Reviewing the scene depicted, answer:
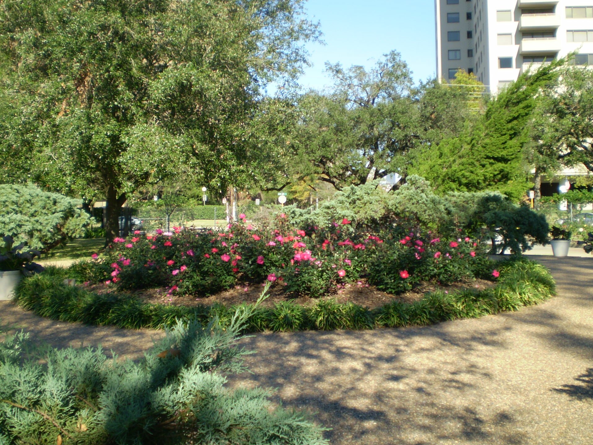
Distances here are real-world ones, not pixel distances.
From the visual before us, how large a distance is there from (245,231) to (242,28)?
25.7 ft

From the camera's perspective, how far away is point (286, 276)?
723 cm

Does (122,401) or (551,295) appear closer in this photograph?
(122,401)

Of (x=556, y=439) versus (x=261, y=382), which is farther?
(x=261, y=382)

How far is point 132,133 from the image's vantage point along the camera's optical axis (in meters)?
12.1

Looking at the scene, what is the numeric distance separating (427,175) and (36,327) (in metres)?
9.52

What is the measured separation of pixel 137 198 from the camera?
27.3 metres

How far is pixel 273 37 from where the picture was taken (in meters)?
15.6

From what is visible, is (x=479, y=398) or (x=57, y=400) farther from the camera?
(x=479, y=398)

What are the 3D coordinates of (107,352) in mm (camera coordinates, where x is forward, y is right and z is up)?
(5207, -2016, -1387)

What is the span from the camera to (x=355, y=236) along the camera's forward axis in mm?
8676

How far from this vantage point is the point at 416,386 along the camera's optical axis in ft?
13.9

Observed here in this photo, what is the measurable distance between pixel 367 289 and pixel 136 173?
7.86 m

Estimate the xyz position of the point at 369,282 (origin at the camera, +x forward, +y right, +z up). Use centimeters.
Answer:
(770, 115, -95)

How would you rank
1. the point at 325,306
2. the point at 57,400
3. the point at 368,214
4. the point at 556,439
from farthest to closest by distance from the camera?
1. the point at 368,214
2. the point at 325,306
3. the point at 556,439
4. the point at 57,400

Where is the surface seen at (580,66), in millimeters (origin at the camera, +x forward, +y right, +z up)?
(39235, 22782, 12535)

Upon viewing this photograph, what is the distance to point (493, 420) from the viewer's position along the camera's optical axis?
3.58m

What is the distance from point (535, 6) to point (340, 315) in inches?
1950

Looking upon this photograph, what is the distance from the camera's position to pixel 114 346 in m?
5.55

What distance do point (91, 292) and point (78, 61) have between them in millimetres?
7315

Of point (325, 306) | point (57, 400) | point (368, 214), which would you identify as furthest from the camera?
point (368, 214)

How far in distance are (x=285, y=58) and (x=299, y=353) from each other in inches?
485

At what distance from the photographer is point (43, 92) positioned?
12.7 m
